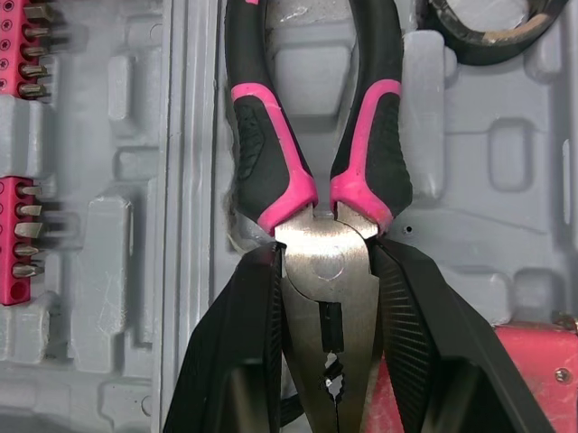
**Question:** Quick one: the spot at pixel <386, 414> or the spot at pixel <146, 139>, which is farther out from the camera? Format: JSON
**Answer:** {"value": "spot at pixel <146, 139>"}

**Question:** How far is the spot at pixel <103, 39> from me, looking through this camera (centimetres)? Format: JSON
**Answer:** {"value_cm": 14.6}

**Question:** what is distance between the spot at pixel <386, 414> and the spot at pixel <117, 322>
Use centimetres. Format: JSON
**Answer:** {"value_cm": 9.6}

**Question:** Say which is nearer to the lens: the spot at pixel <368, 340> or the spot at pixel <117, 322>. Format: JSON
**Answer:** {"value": "spot at pixel <368, 340>"}

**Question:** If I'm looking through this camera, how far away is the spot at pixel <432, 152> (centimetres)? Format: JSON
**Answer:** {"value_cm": 11.7}

